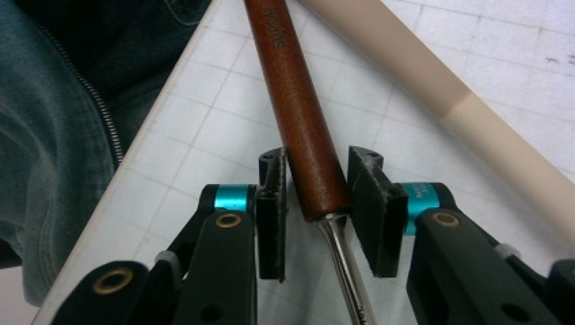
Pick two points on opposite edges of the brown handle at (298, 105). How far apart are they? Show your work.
Actual span ≈ 1.5 cm
Edges: (274, 112), (317, 100)
Apparent span = √((317 - 274)² + (112 - 100)²) = 45 px
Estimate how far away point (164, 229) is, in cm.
11.8
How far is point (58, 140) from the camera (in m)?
0.159
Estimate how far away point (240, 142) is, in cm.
12.5
